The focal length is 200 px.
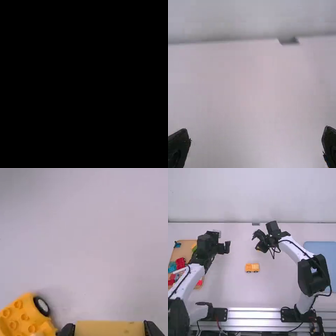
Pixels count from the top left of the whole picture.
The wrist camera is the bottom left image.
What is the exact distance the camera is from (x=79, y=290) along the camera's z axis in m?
0.240

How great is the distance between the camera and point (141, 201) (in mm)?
248

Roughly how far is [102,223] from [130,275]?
75 millimetres

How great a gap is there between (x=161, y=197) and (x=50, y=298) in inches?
7.32

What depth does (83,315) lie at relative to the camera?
9.10 inches

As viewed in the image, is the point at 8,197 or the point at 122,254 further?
the point at 8,197

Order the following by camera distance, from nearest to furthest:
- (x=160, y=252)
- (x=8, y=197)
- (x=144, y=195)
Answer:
(x=160, y=252)
(x=144, y=195)
(x=8, y=197)

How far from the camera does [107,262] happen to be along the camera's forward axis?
23.9cm

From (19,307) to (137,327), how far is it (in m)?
0.171

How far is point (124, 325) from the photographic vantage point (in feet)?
0.287

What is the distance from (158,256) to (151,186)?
0.306 ft

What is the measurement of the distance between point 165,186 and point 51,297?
199 millimetres

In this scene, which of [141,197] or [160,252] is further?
[141,197]

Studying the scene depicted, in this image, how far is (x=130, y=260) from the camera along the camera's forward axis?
0.233 metres

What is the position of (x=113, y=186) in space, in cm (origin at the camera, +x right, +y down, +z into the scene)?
(3.9, -8.6, 26.3)

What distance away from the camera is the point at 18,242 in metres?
0.276

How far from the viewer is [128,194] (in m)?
0.255

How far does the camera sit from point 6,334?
0.714ft

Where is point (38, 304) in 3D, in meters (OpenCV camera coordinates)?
(-0.050, 0.059, 0.227)

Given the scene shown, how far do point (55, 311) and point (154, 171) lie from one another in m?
0.217

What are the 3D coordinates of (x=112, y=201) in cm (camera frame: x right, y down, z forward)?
(3.8, -6.5, 25.8)

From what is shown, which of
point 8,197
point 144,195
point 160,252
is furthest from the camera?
point 8,197

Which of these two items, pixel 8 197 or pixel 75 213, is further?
pixel 8 197
